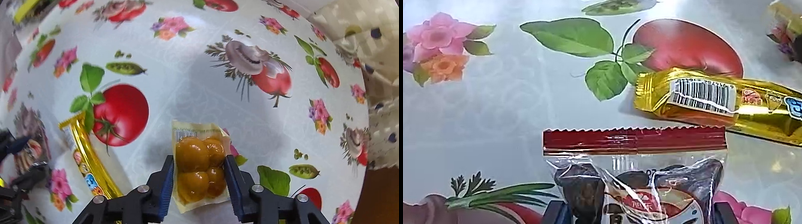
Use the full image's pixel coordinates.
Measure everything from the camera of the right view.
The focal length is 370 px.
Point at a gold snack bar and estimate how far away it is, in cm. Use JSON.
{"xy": [750, 110], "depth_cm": 16.5}
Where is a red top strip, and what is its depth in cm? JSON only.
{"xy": [635, 142], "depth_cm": 12.8}
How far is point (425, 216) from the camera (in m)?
0.115
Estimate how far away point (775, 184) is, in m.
0.163
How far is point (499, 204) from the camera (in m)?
0.127
